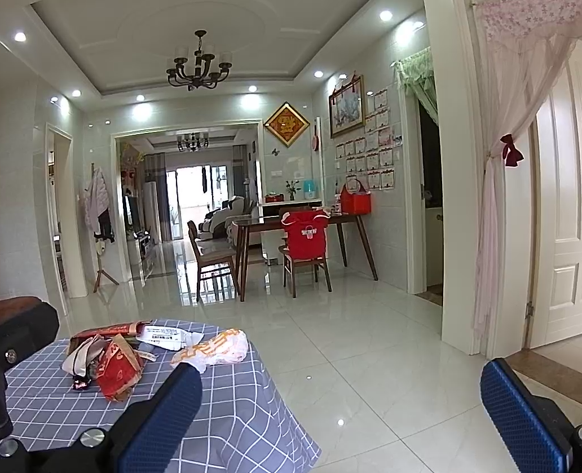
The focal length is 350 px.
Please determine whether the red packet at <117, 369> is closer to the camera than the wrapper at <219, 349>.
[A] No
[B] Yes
[B]
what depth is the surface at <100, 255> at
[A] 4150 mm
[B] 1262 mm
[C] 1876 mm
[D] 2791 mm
[A]
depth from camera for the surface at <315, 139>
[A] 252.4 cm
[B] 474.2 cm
[B]
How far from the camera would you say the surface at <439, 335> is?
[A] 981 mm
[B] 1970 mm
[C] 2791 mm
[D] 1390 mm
[B]
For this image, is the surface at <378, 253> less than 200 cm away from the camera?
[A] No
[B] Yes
[A]
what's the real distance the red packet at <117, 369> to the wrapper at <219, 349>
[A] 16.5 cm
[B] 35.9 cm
[A]
